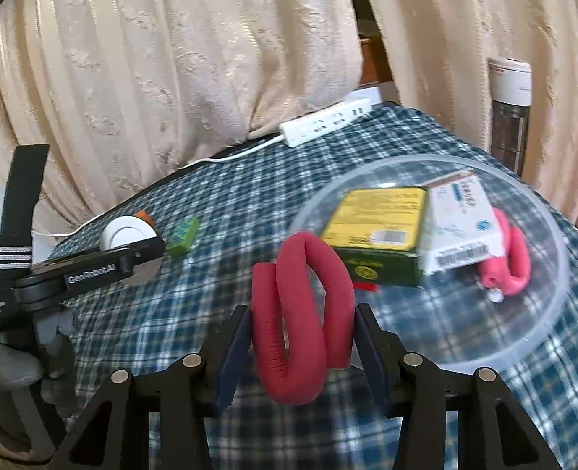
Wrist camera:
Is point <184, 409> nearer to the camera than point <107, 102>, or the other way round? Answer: Point <184, 409>
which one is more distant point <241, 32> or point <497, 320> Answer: Point <241, 32>
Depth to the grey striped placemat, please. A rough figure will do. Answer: No grey striped placemat in view, so I can't say.
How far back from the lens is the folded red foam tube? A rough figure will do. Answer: 10 centimeters
